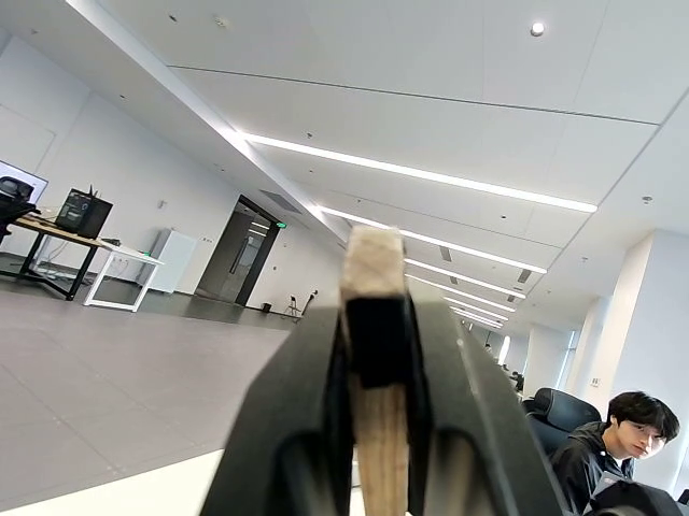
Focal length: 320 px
[request] Looking at this photo, what's the depth of point (494, 383)? Reply in plain English.
[reply] The depth of point (494, 383) is 0.06m.
[request] If I'm looking through this camera, how far away is point (483, 376)? Reply in plain English.
[reply] Seen from the camera, point (483, 376) lies at a depth of 0.06m.
[request] Range to point (622, 126)? Reply in plain English.
[reply] Along the camera's viewing axis, point (622, 126) is 1.94m out.
[request] Less than 0.9m between the lens and point (579, 90)? Write 1 for yes and 0 for no.
[reply] 0
[request] How far is point (650, 156) located from point (633, 58)? Reply in plain English.
[reply] As the crow flies, point (650, 156) to point (633, 58) is 0.73m.
[request] i need the depth for point (633, 58)
Reply in plain English.
[reply] The camera sees point (633, 58) at a depth of 1.58m.
[request] Is point (650, 156) at a shallower depth than point (631, 25)? Write 1 for yes and 0 for no.
[reply] 0
[request] How much distance lies between point (622, 126) and point (631, 25), point to point? Reply in plain English.
[reply] The Euclidean distance from point (622, 126) to point (631, 25) measures 0.64m.
